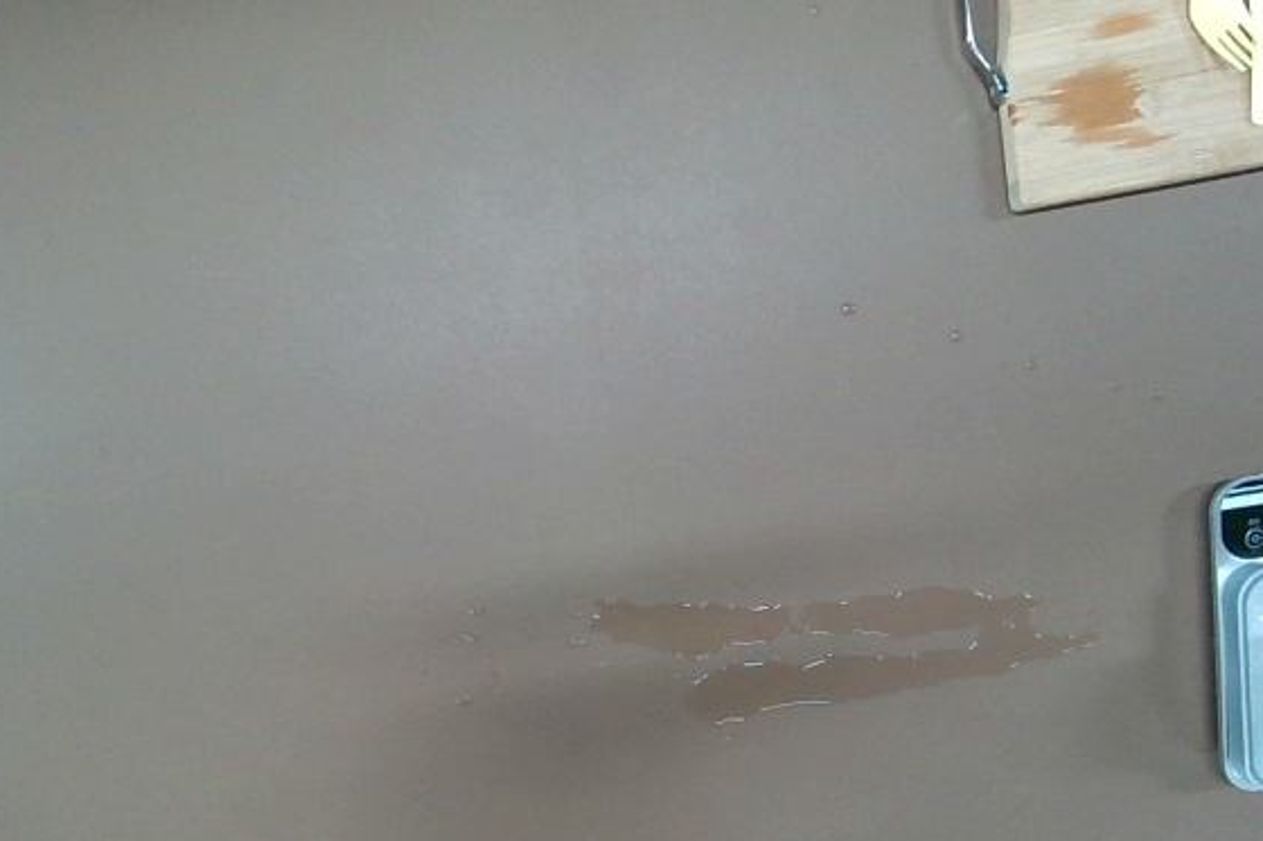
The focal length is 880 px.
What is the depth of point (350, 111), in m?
0.51
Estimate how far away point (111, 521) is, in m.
0.55
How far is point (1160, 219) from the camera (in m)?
0.51
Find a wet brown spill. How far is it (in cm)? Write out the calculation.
Location: (1092, 102)
Opposite edges: (1078, 72), (1112, 143)
Size in pixels = sqrt((1112 - 1078)^2 + (143 - 72)^2) = 79 px
Actual size ≈ 4.5 cm
Depth = focal length * actual size / size in pixels = 880 * 4.5 / 79 = 50.1 cm
